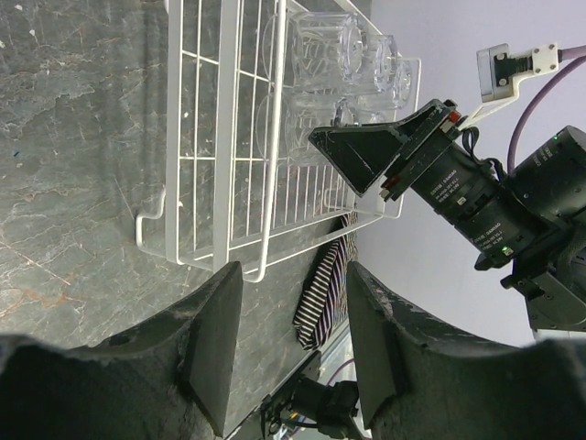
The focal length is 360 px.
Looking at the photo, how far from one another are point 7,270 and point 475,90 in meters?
0.760

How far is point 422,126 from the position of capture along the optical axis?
0.283 meters

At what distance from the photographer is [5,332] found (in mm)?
247

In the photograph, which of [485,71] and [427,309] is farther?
[427,309]

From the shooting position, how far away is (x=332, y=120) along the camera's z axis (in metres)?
0.385

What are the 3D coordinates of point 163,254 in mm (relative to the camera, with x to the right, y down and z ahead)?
(-134, 35, 352)

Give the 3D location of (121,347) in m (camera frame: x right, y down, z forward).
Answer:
(-0.032, 0.023, 0.064)

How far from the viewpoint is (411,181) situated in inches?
12.14

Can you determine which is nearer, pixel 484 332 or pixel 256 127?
pixel 256 127

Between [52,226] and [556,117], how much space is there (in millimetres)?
770

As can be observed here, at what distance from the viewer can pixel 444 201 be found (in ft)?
1.011

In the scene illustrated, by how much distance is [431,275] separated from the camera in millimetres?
812

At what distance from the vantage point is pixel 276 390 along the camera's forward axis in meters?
0.616

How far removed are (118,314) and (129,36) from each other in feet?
0.787

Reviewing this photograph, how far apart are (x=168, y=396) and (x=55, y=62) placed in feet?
0.896

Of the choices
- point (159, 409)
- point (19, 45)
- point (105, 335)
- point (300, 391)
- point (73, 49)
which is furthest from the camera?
point (300, 391)

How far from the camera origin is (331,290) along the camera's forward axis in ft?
2.125
